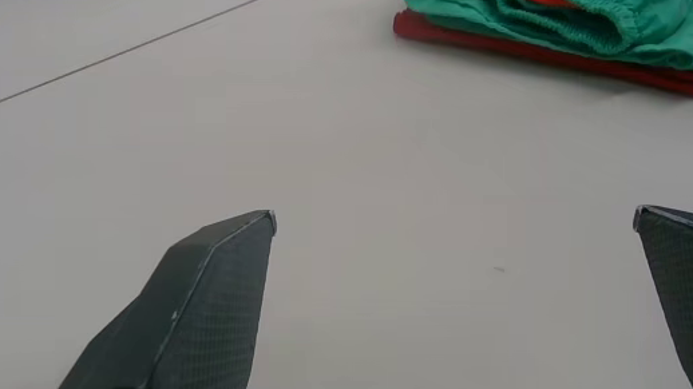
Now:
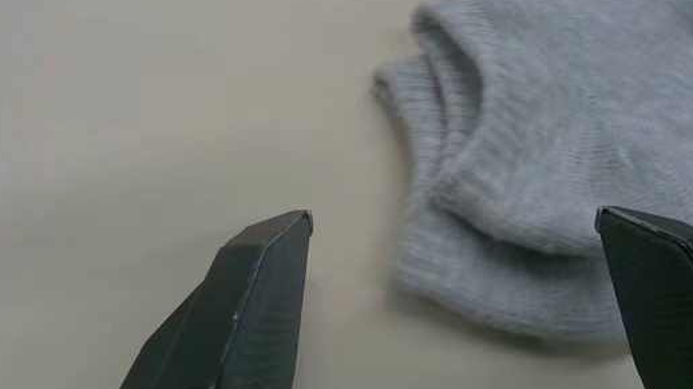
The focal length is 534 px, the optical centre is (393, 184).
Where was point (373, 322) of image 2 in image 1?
hidden
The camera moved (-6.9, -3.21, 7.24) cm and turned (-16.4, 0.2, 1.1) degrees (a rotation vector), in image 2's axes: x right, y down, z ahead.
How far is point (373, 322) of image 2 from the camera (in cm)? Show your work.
In image 1: hidden, so can't triangulate
Estimated depth ≈ 10.6 cm
